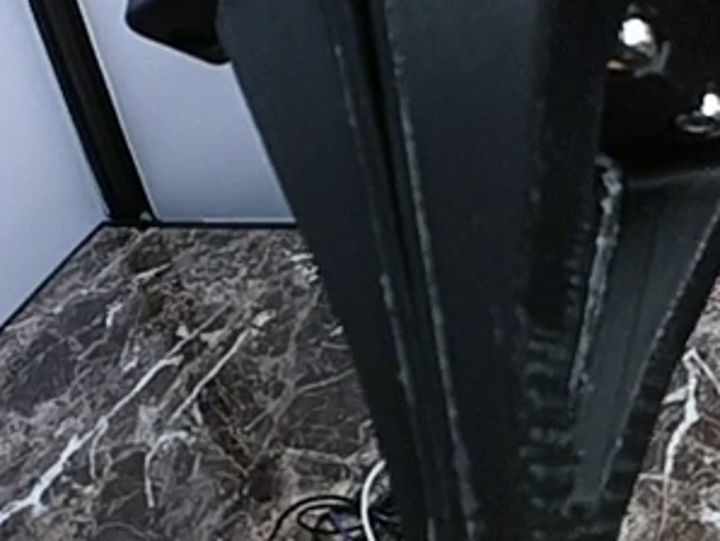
depth reading for the spot at <590, 339>	0.10 metres
straight-line distance the spot at <13, 269> to the spot at <590, 339>	0.64 metres
greater camera distance (the spot at <266, 525>, the spot at <660, 351>)	the spot at <266, 525>
